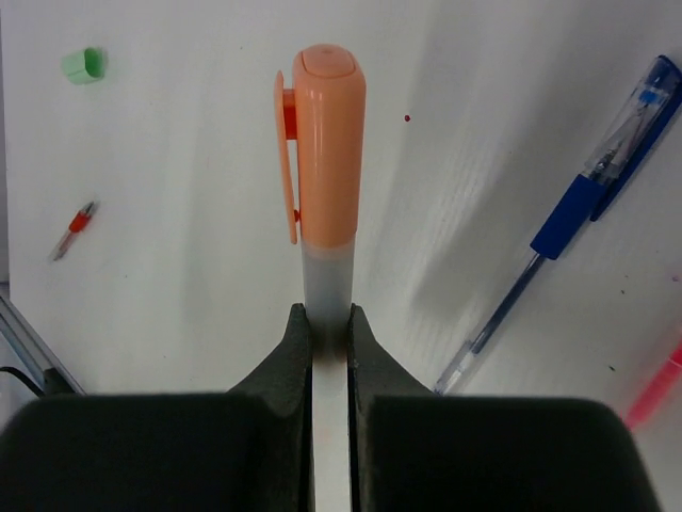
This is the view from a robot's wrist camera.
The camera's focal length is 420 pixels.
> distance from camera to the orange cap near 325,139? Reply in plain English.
The distance from the camera to the orange cap near 325,139 is 3.3in.
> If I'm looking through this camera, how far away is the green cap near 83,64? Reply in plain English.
The distance from the camera to the green cap near 83,64 is 12.8in.
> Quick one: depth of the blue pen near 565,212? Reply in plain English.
Relative to the camera, the blue pen near 565,212 sits at a depth of 5.5in.
